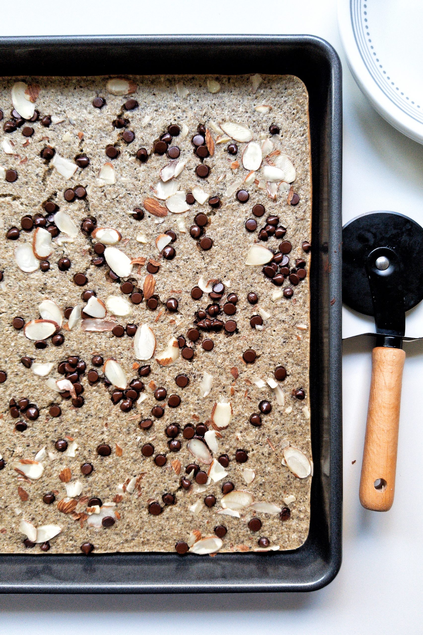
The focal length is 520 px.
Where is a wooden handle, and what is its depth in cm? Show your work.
Pixel: (382, 430)
Endpoints: (374, 510), (389, 348)
Size in the image = √((389 - 374)² + (510 - 348)²) = 163 px
Physical size ≈ 9.1 cm
Distance = focal length · physical size / size in the image = 520 · 9.1 / 163 = 29.0 cm
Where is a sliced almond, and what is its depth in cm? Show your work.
Pixel: (22, 100)
Endpoints: (16, 82), (28, 119)
Size in the image = √((28 - 16)² + (119 - 82)²) = 39 px
Physical size ≈ 2.2 cm
Distance = focal length · physical size / size in the image = 520 · 2.2 / 39 = 29.3 cm
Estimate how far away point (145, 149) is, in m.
0.294
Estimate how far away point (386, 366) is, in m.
0.297
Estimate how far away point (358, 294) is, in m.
0.307
